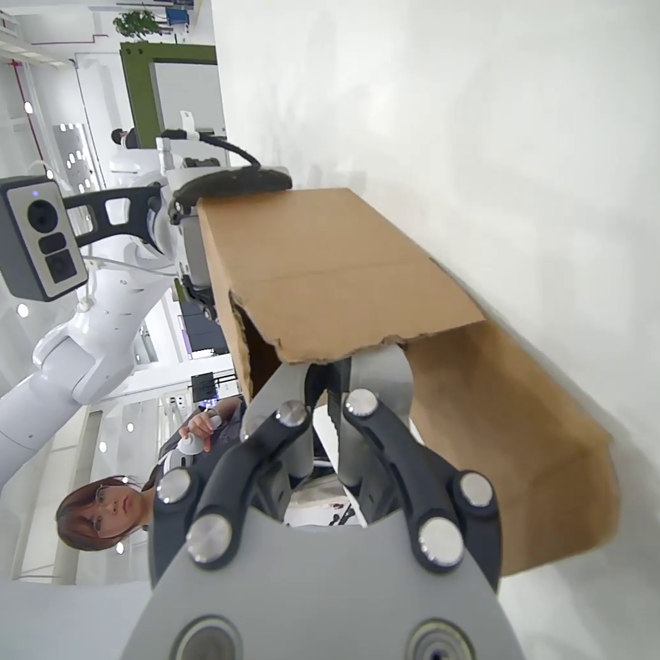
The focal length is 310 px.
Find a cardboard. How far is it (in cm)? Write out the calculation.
Pixel: (311, 277)
Edge pixels: (199, 206), (590, 547)
Apparent span = √((590 - 199)² + (547 - 206)²) = 519 px
True span ≈ 18.7 cm
Distance = focal length × true span / apparent span = 310 × 18.7 / 519 = 11.2 cm
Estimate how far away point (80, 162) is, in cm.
542.9
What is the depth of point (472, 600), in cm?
4.8
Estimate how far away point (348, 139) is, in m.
0.162
